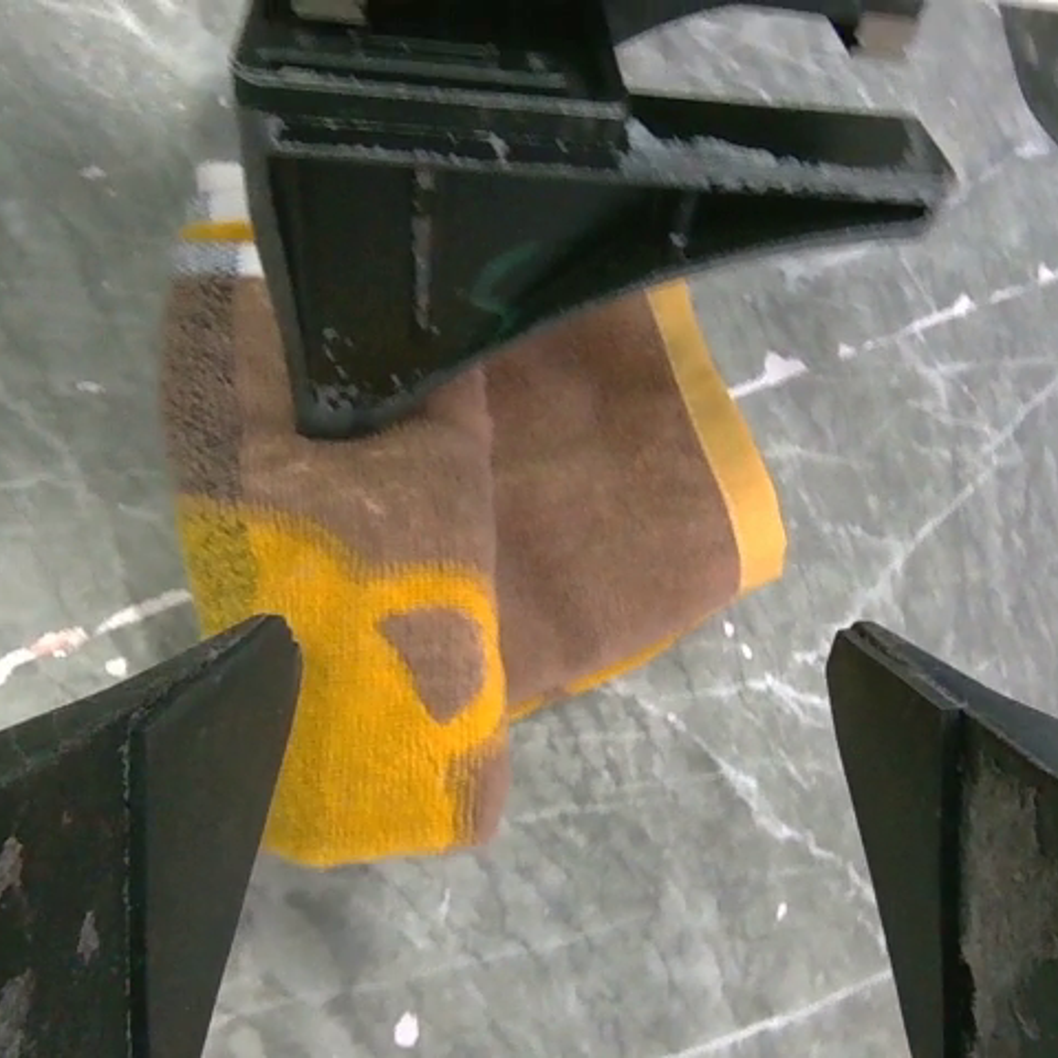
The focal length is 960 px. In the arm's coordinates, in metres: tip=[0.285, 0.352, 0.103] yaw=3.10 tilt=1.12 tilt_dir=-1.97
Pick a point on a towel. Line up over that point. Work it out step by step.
Towel: pixel (433, 534)
Where the gripper would land: (452, 645)
Gap right in the image: about -0.001 m
Gap up in the image: about 0.022 m
Image right, in the arm's axes = (cos(yaw), sin(yaw)) = (cos(3.10), sin(3.10)) = (-0.999, 0.042)
Image up, in the arm's axes = (-sin(yaw), cos(yaw)) = (-0.042, -0.999)
Move = gap right * image right + gap up * image up = -0.001 * (-0.999, 0.042) + 0.022 * (-0.042, -0.999) = (0.000, -0.022) m
New position = tip + move = (0.285, 0.352) + (0.000, -0.022) = (0.285, 0.330) m
Distance to move = sqrt(0.000^2 + (-0.022)^2) = 0.022 m
Lined up before the move (within 0.02 m)? 0.022 >= 0.02, so no
